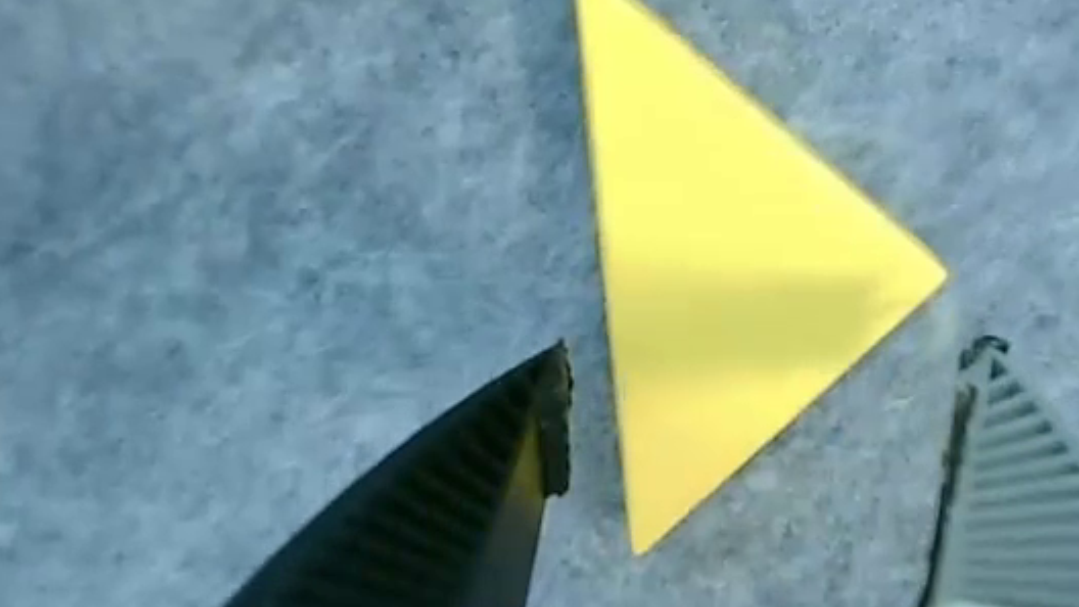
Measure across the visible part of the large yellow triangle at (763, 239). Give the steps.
Real size ~ 4.1 cm
Edge pixels: (600, 256), (895, 226)
Size in the image = sqrt((895 - 600)**2 + (256 - 226)**2) = 297 px
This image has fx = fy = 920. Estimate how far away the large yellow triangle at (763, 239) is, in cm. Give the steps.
Depth = focal length * real size / size in the image = 920 * 4.1 / 297 = 12.7 cm
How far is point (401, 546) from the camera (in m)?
0.09
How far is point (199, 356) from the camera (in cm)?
13.3
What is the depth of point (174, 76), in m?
0.11
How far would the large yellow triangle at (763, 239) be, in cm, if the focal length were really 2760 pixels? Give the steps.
Depth = focal length * real size / size in the image = 2760 * 4.1 / 297 = 38.1 cm
